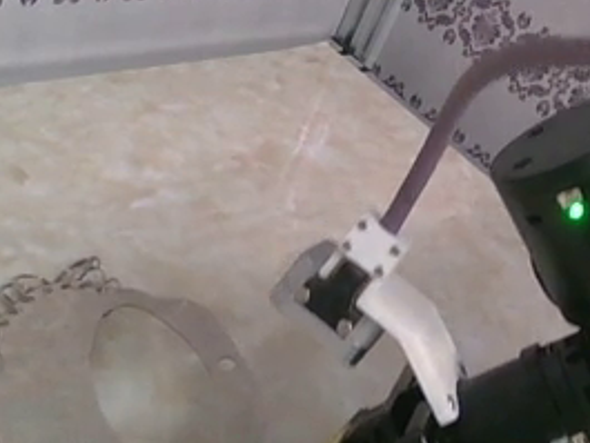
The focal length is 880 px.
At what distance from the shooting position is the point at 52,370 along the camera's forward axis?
0.437 meters

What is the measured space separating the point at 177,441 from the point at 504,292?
286mm

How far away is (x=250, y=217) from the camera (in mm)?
583

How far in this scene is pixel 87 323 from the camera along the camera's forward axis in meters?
0.467

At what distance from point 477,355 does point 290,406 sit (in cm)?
14.7

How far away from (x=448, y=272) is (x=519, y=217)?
34.4 centimetres

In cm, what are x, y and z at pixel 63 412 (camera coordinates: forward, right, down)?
(42.1, -10.7, 8.9)

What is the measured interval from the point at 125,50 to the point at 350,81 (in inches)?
7.89

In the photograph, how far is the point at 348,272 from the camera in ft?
0.997

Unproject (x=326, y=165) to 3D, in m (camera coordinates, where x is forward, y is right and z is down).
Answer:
(0.665, 0.025, -0.042)

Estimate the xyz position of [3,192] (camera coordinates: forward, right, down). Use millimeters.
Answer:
(521, -166, -17)

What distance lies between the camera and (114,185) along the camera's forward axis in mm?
559

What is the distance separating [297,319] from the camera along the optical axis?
31.7 centimetres

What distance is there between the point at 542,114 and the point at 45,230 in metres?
0.476

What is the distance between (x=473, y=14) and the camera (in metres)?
0.817

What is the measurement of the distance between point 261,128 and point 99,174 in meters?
0.151

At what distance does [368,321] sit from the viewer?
0.309 m

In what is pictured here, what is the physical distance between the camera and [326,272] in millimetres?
305
